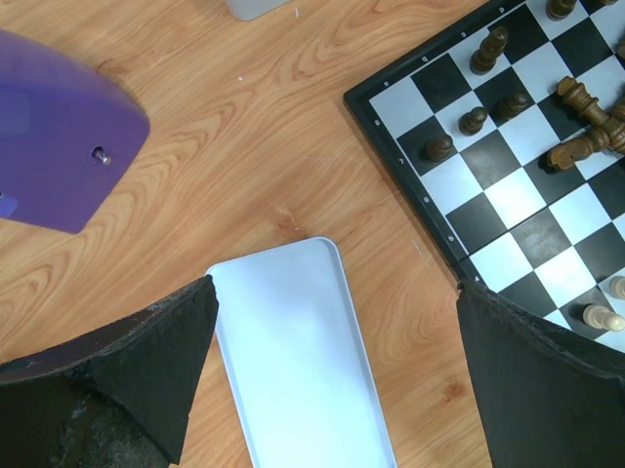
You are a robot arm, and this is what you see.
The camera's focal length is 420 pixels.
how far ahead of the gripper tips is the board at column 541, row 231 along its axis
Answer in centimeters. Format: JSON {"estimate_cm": 10.6}
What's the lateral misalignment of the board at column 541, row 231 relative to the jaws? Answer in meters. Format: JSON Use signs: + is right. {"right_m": 0.139}
